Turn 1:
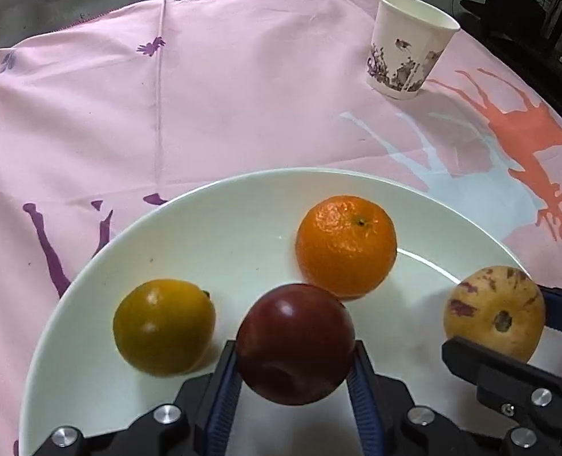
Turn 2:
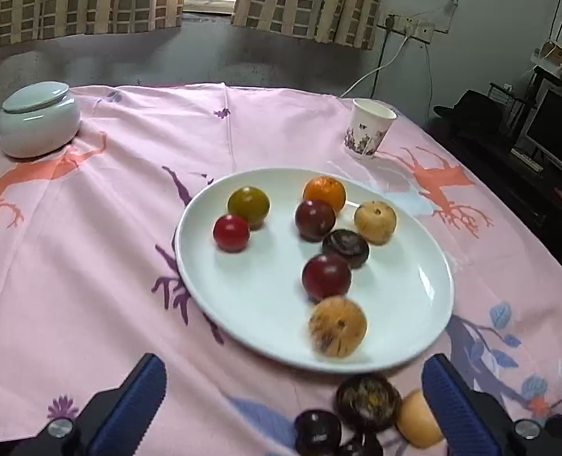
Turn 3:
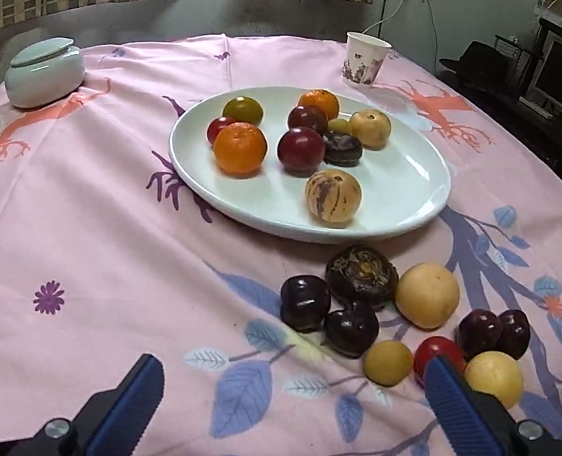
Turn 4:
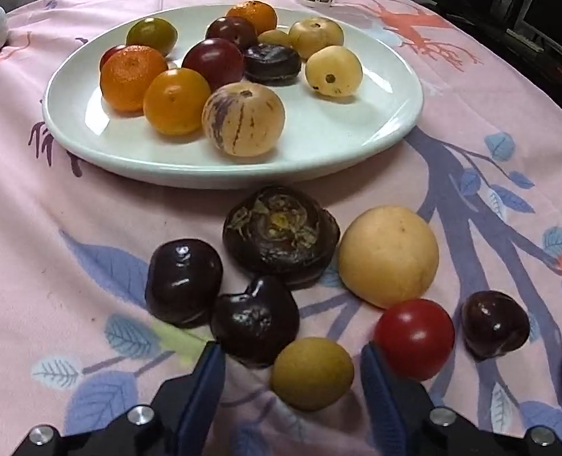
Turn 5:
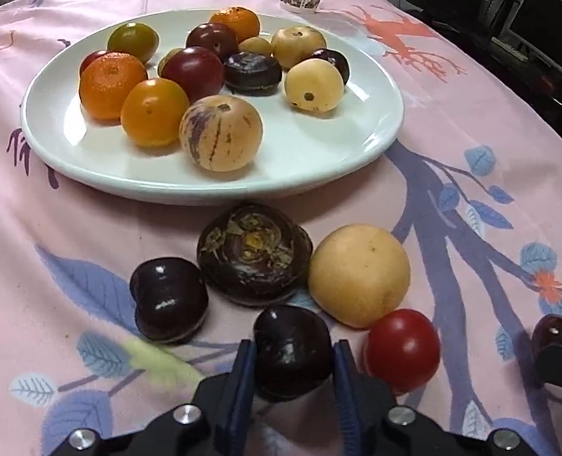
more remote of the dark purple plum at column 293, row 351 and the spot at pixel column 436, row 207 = the spot at pixel column 436, row 207
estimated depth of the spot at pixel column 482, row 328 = 152 millimetres
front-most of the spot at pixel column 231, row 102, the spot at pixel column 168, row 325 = the spot at pixel column 168, row 325
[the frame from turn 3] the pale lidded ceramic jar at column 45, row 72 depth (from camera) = 391 millimetres
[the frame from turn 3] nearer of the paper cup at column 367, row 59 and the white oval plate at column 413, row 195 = the white oval plate
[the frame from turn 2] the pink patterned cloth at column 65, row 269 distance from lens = 269 millimetres
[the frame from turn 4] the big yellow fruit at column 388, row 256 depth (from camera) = 128 millimetres
